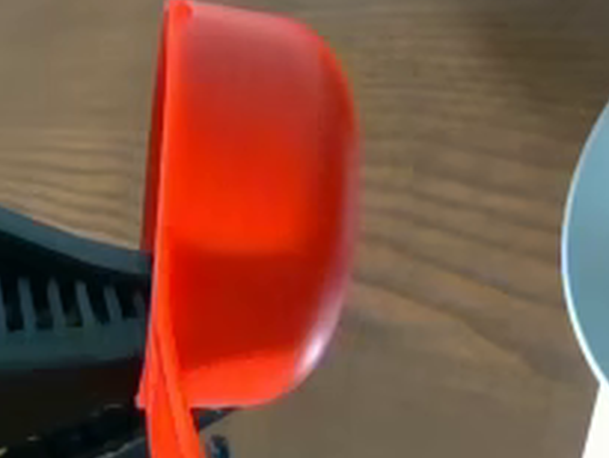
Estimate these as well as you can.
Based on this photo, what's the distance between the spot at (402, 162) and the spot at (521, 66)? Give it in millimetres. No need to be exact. My estimate is 59 millimeters.
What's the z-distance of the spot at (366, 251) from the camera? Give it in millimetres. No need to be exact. That's 395 millimeters.
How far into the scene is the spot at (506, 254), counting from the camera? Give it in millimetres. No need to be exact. Roughly 352 millimeters from the viewpoint.
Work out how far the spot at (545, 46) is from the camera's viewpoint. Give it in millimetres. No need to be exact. 364 millimeters, roughly.
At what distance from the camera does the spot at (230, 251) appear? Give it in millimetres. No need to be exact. Estimated at 124 millimeters.
